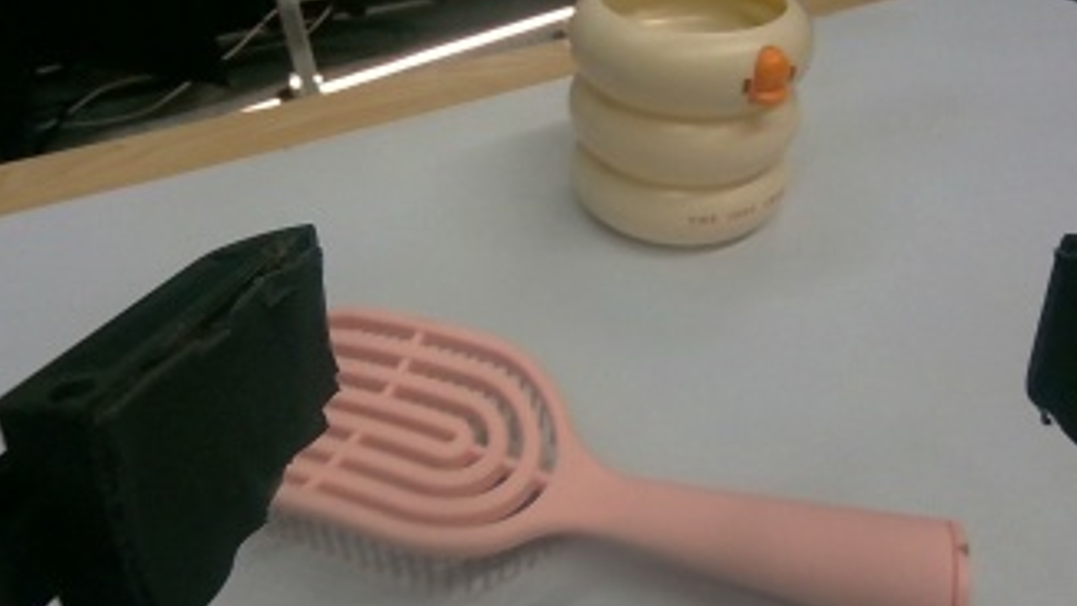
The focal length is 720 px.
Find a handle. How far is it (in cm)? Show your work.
Pixel: (861, 564)
Edge pixels: (578, 524), (965, 581)
Span in pixels = sqrt((965 - 578)^2 + (581 - 524)^2) = 391 px
Physical span ≈ 9.7 cm
Distance = focal length * physical span / span in pixels = 720 * 9.7 / 391 = 17.9 cm
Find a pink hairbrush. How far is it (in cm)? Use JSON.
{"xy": [449, 469], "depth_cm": 19.9}
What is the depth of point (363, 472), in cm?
19.3
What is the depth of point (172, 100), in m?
1.676
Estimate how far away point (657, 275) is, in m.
0.307
